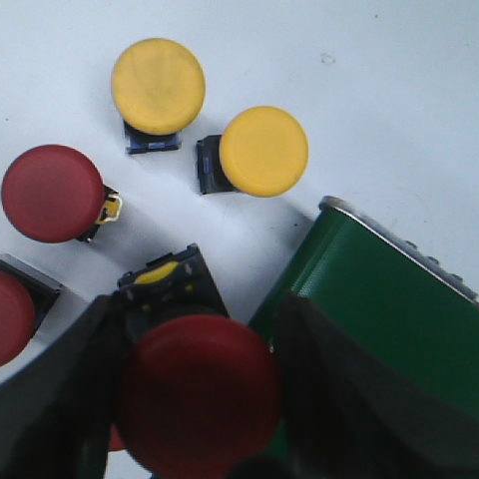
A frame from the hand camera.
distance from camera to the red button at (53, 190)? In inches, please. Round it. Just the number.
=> 7
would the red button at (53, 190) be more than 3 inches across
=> No.
